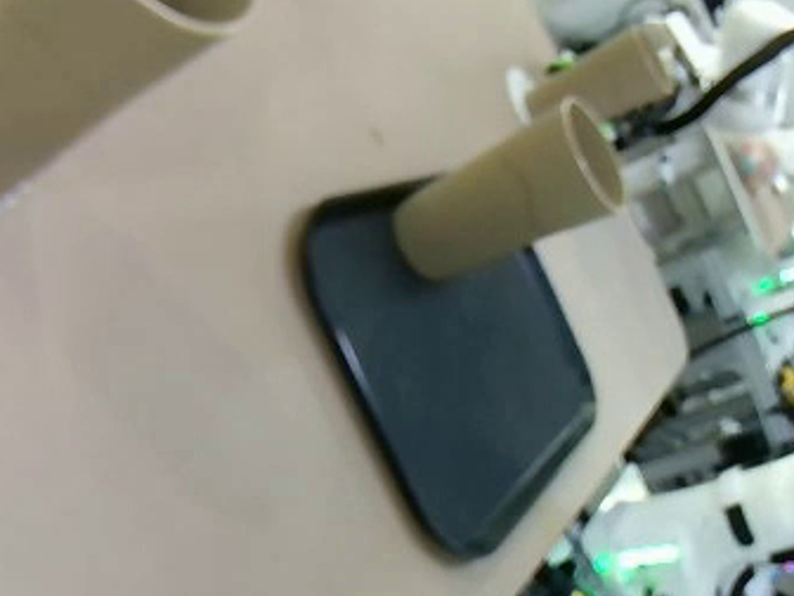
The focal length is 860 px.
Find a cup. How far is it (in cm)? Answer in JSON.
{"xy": [549, 180], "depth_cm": 55.3}
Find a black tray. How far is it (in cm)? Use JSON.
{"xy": [466, 370], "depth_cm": 66.0}
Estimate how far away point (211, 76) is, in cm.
51.4
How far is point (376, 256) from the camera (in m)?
0.606
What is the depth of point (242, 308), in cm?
47.7
